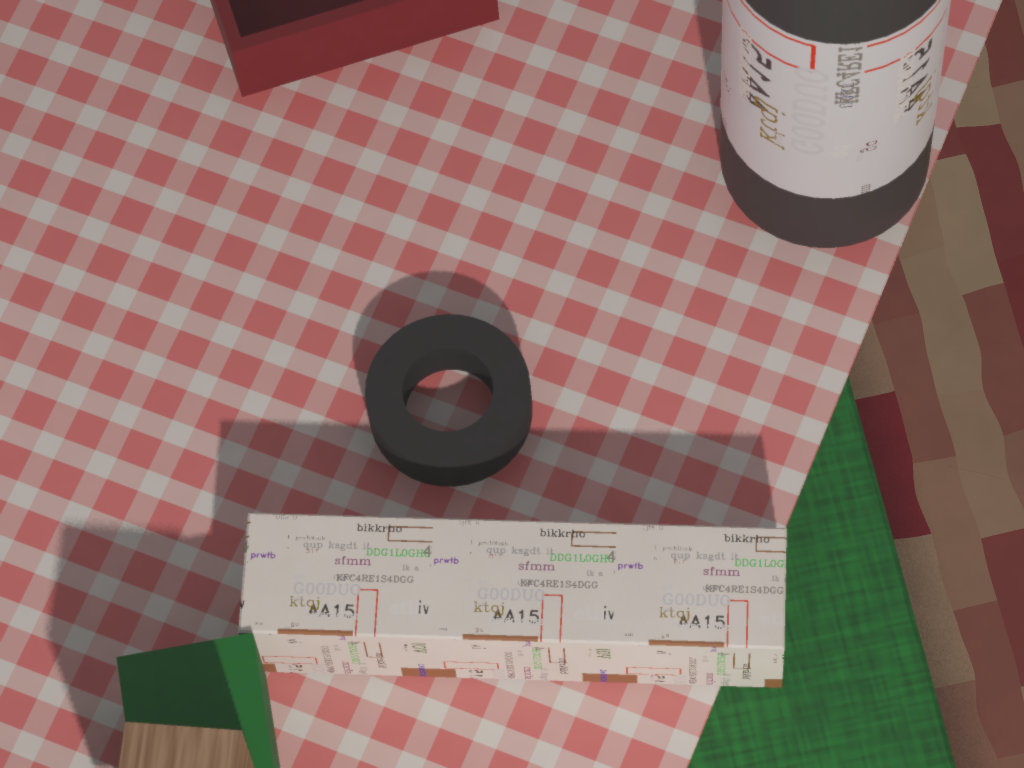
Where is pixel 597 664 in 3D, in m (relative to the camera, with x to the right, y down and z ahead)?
(0.029, 0.095, 1.255)

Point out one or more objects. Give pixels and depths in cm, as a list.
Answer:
- box [516, 599]: 124.2 cm

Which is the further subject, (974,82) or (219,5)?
(974,82)

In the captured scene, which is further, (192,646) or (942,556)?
(942,556)

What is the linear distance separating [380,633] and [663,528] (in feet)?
0.333

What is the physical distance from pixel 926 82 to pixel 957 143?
1081mm

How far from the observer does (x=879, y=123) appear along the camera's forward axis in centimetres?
125.3

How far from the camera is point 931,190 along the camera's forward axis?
2.310 metres

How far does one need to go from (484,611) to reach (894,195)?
216 millimetres

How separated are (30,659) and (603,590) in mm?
203

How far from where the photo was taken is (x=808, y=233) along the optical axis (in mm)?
1326

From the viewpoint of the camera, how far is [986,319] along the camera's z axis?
7.458 ft

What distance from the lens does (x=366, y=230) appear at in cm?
134.6

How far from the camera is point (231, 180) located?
53.39 inches

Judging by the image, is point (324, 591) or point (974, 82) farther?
point (974, 82)

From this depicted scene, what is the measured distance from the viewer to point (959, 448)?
7.347 ft

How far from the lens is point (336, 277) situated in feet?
4.391

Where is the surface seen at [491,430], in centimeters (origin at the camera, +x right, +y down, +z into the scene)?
(-0.7, 1.6, 129.1)
